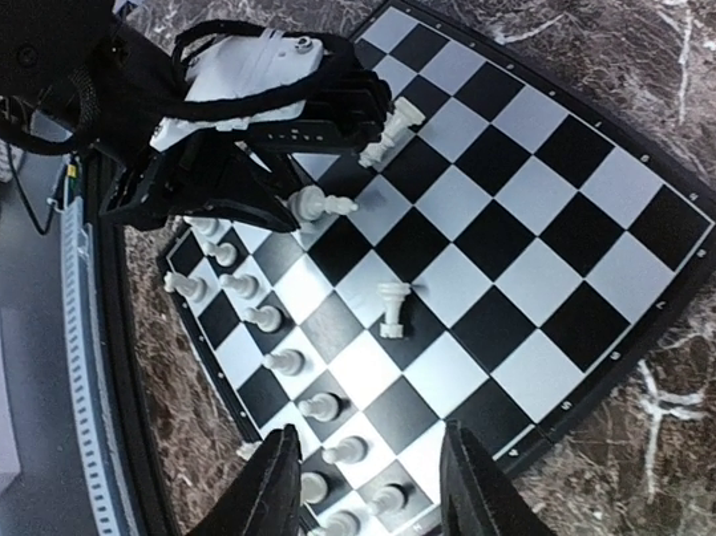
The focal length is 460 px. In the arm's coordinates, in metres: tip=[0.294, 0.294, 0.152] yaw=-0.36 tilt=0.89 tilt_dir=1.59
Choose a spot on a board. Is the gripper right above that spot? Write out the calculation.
Board: pixel (550, 238)
Spot straight below the gripper: (482, 412)
Gap right in the image ≈ 0.040 m
Gap up in the image ≈ 0.081 m
Image right, in the arm's axes = (cos(yaw), sin(yaw)) = (cos(-0.36), sin(-0.36)) = (0.936, -0.352)
Image up, in the arm's axes = (-sin(yaw), cos(yaw)) = (0.352, 0.936)
Move = gap right × image right + gap up × image up = 0.040 × (0.936, -0.352) + 0.081 × (0.352, 0.936) = (0.066, 0.062) m
New position = tip + move = (0.294, 0.294) + (0.066, 0.062) = (0.360, 0.356) m
Length of the move = √(0.066² + 0.062²) = 0.091 m
Lined up (within 0.02 m)? 0.091 ≥ 0.02, so no
